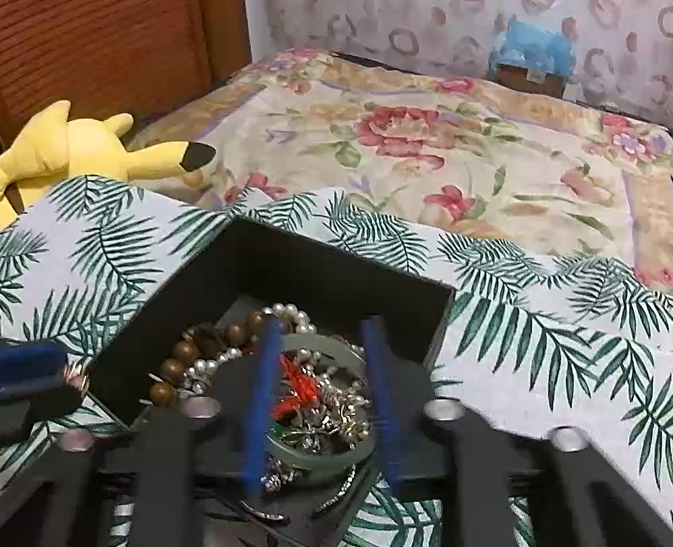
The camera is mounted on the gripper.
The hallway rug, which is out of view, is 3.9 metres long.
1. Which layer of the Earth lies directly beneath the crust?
The mantle lies directly beneath the Earth's crust.
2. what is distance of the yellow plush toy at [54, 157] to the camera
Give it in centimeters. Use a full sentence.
The camera's distance to the yellow plush toy at [54, 157] comes out to 52.5 centimetres.
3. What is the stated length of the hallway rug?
The hallway rug is stated to be 3.9 metres long.
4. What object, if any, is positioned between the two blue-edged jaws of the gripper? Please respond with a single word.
Bangle
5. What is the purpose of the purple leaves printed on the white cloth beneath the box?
The printed leaves are green, not purple.
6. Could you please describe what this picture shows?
A gripper with blue-edged jaws is positioned over an open black box of beads and jewellery on a leaf-patterned cloth, with a yellow plush toy and floral bedding behind it.
